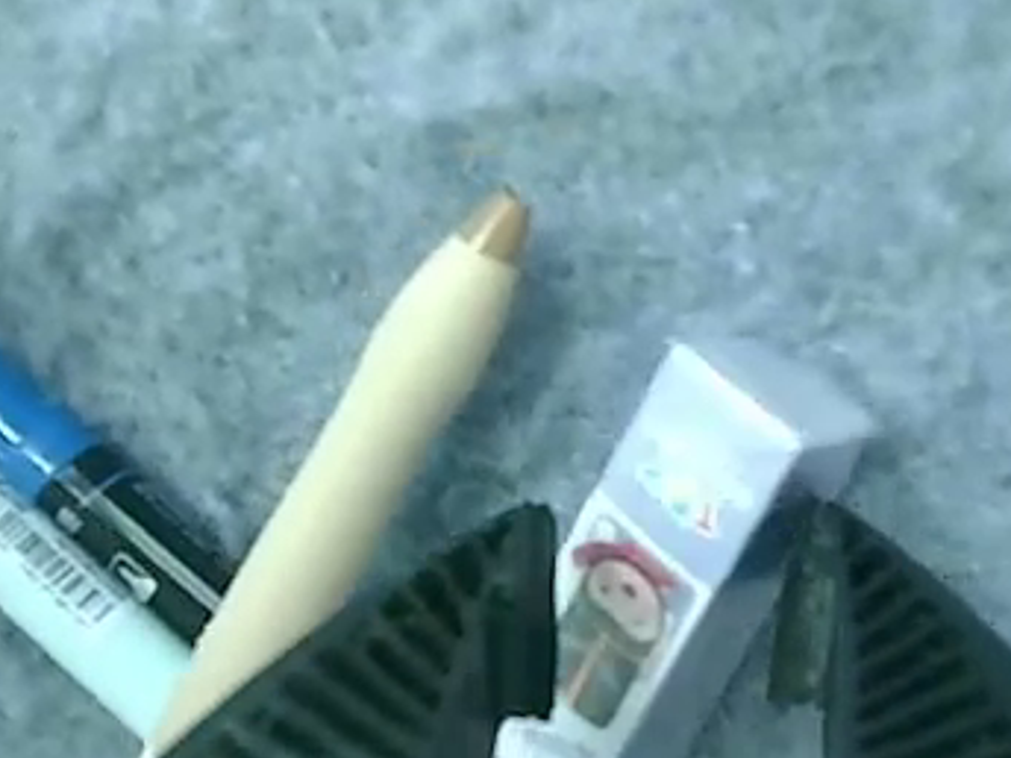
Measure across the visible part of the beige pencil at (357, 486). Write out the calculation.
Physical size ≈ 1.0 cm
Endpoints: (307, 457), (399, 510)
Size in the image = √((399 − 307)² + (510 − 457)²) = 106 px
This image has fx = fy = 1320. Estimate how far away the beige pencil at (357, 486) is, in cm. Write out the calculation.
Distance = focal length × physical size / size in the image = 1320 × 1.0 / 106 = 12.5 cm
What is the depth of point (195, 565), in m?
0.144
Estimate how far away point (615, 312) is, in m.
0.133
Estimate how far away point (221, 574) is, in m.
0.145
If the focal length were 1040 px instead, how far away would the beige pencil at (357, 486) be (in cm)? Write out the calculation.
Distance = focal length × physical size / size in the image = 1040 × 1.0 / 106 = 9.8 cm
